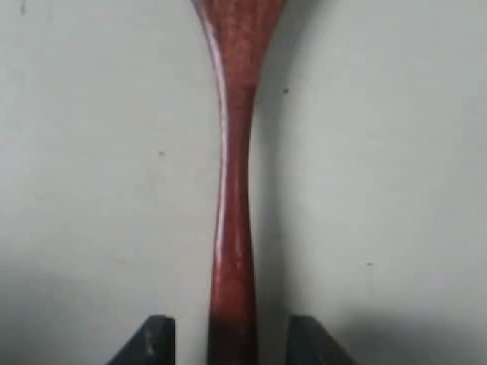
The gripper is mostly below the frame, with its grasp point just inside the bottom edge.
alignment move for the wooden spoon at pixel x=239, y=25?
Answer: Right by 0.2 cm, up by 7.4 cm.
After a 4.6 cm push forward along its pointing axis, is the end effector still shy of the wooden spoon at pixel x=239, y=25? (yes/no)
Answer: No.
